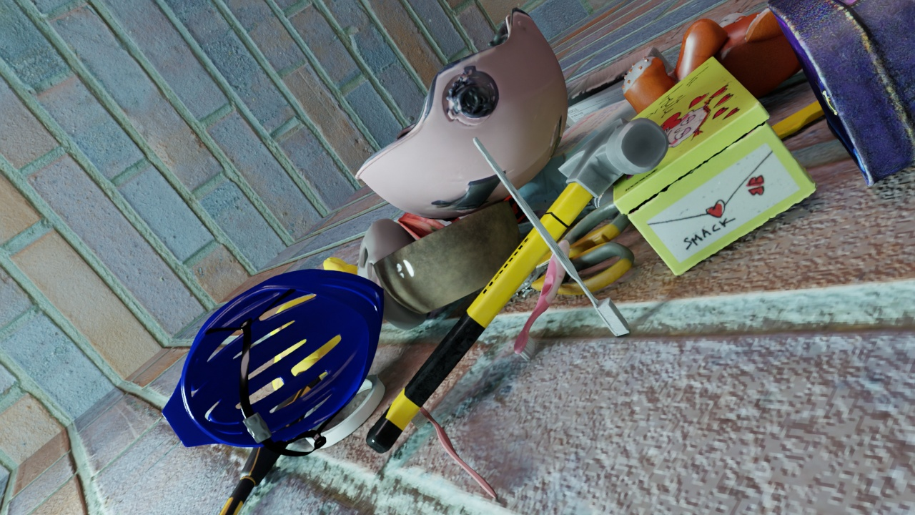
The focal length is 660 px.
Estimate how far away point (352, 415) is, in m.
0.664
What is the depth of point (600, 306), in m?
0.434
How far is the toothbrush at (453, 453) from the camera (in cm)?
48.3
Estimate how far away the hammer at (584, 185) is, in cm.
52.2
